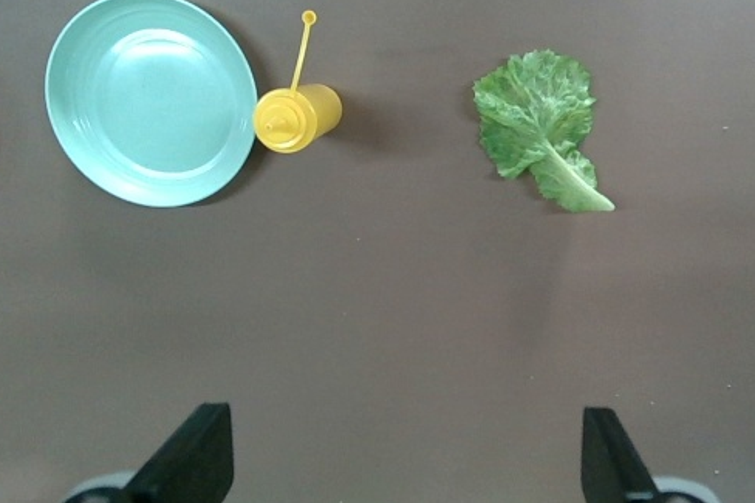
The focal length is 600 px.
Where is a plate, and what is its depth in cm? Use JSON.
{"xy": [150, 88], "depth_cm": 57.2}
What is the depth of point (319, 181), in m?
0.60
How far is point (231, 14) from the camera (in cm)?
56.3
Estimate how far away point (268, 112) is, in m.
0.43
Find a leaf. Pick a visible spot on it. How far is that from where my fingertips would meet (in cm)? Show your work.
Where the fingertips would meet: at (413, 421), depth ≈ 16.4 cm
Leaf: at (536, 101), depth ≈ 56.6 cm
Forward = object depth − fingertip depth = 56.6 − 16.4 = 40.2 cm
Right of the fingertips ≈ 9.0 cm
Down from the fingertips ≈ -15.6 cm
Straight-line distance = √(forward² + right² + down²) = √(40.2² + 9.0² + (-15.6)²) = 44.0 cm
